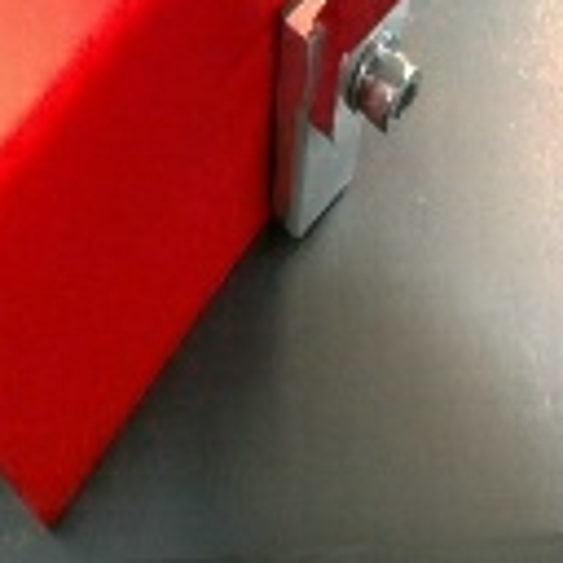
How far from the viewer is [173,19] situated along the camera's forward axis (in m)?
0.091

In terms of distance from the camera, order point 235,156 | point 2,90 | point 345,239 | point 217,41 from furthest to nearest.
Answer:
point 345,239 > point 235,156 > point 217,41 > point 2,90

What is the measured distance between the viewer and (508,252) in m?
0.144

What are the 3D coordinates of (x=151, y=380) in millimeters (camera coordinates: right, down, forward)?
(-25, 14, 128)

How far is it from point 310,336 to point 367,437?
0.019m

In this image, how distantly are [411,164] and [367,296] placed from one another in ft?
0.093

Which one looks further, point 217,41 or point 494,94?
point 494,94

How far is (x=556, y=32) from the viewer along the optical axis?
0.562 ft

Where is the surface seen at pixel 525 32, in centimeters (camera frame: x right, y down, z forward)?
(5.9, -4.5, 17.1)

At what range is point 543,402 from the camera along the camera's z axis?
0.130 metres

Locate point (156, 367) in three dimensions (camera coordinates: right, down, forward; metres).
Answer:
(-0.024, 0.012, 0.128)

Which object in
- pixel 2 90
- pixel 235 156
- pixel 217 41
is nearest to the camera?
pixel 2 90

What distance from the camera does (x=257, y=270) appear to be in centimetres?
14.2

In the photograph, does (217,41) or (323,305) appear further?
(323,305)

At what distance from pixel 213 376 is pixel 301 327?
19 millimetres

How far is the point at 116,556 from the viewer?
118mm

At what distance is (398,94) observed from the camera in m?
0.119

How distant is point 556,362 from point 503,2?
0.252 feet

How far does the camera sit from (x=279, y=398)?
13.0cm

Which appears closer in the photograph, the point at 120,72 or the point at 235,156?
the point at 120,72

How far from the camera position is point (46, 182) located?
81 mm

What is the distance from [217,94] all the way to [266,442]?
4.9 centimetres

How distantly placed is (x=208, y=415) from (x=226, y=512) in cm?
1.4
